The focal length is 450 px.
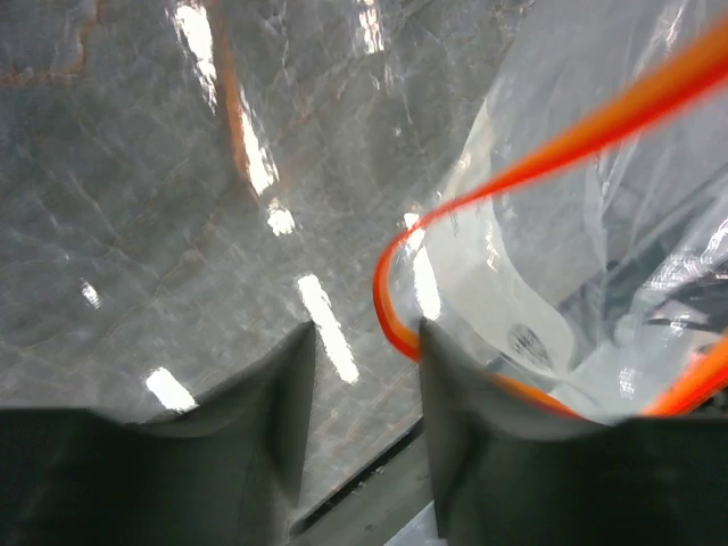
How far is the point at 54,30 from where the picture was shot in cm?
11.7

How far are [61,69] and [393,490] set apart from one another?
0.354 meters

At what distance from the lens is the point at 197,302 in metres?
0.180

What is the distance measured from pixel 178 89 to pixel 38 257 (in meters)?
0.069

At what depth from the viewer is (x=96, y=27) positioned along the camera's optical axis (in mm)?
121

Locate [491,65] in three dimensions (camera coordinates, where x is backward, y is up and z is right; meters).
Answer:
(-0.214, 0.101, 0.059)

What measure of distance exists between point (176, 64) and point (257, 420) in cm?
11.7

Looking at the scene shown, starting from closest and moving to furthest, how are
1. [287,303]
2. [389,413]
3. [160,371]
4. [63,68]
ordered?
[63,68] < [160,371] < [287,303] < [389,413]

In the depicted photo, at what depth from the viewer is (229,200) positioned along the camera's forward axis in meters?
0.168

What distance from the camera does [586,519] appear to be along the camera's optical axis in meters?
0.040

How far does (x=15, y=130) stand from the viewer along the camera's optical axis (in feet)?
0.398

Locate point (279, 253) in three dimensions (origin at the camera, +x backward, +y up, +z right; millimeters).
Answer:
(-192, 9, -39)

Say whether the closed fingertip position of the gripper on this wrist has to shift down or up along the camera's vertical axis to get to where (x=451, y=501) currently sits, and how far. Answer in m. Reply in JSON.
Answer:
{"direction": "down", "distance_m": 0.025}

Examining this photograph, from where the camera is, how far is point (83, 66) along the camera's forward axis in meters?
0.124

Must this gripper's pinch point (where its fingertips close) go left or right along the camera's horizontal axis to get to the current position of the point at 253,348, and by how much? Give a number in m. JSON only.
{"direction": "left", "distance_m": 0.053}

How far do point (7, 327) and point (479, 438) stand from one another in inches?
6.13

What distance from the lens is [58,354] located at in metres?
0.156

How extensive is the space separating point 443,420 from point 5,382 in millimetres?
151

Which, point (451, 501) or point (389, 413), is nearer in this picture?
point (451, 501)

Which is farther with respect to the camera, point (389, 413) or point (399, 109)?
point (389, 413)

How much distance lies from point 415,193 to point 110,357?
0.498 feet

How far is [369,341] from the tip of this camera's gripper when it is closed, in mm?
109

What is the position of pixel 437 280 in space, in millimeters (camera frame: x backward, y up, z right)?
(-265, -3, 40)

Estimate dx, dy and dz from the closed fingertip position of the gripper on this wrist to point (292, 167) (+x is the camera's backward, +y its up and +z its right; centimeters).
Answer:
(-2.7, 6.1, -2.9)

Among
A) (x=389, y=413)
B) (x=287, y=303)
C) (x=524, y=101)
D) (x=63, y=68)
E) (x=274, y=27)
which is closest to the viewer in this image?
(x=63, y=68)

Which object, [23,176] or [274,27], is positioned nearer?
[23,176]

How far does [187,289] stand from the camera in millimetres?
174
